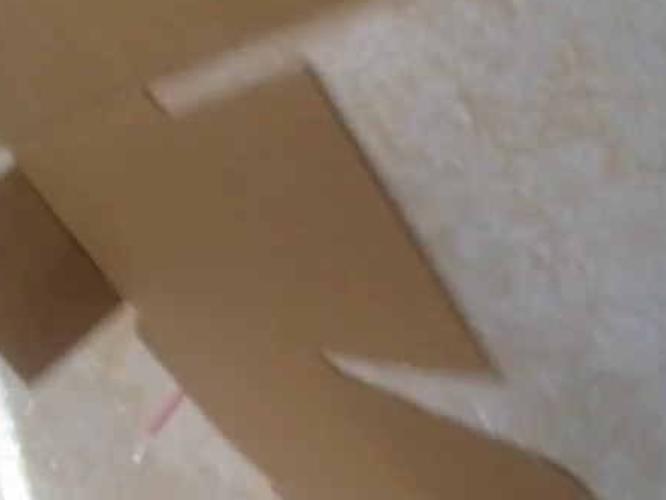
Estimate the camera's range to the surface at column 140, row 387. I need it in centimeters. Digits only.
36.5
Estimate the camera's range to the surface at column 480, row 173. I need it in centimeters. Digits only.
39.5
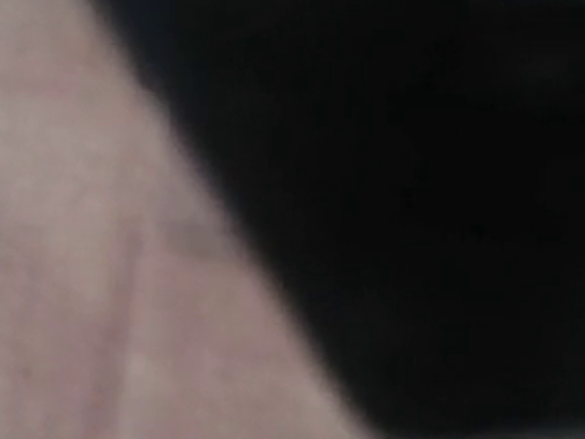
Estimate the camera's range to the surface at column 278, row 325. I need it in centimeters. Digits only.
10.1
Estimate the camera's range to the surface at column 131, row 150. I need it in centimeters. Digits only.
10.2
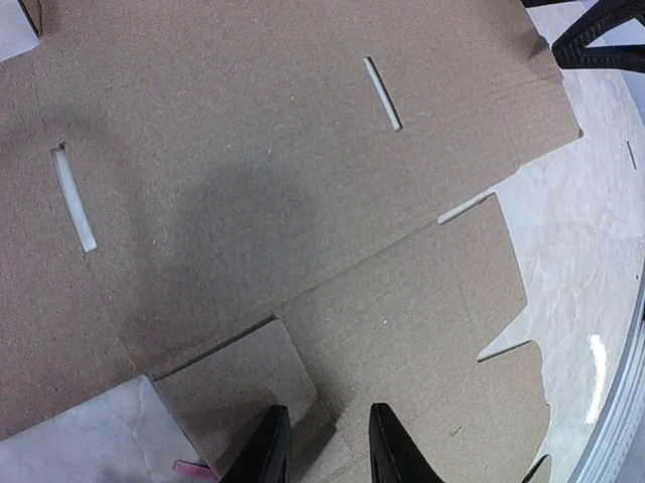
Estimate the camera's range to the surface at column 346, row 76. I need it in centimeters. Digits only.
9.6
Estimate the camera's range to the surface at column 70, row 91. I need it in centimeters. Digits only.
6.5
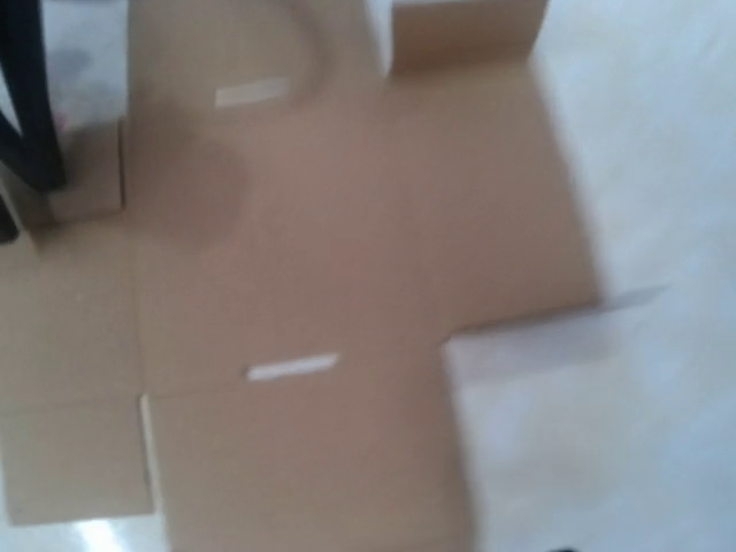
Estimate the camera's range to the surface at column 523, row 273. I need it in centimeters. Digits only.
19.1
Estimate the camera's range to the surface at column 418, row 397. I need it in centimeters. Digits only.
18.2
